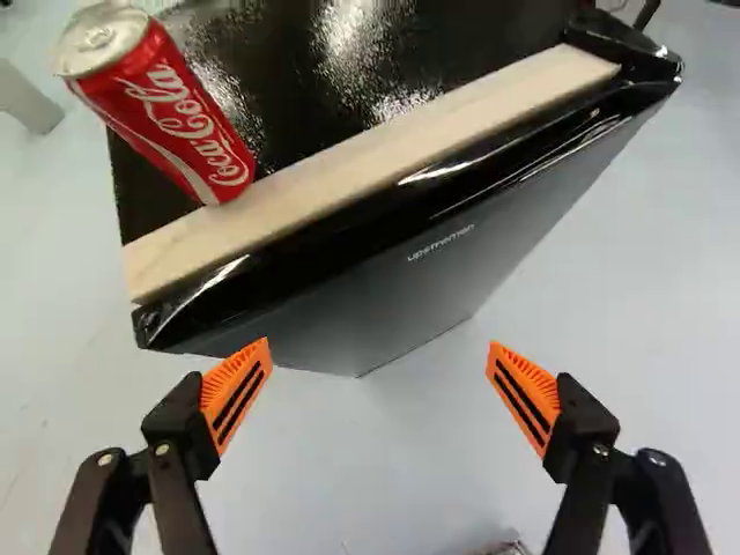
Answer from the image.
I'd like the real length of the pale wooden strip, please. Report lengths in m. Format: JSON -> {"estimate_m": 0.439}
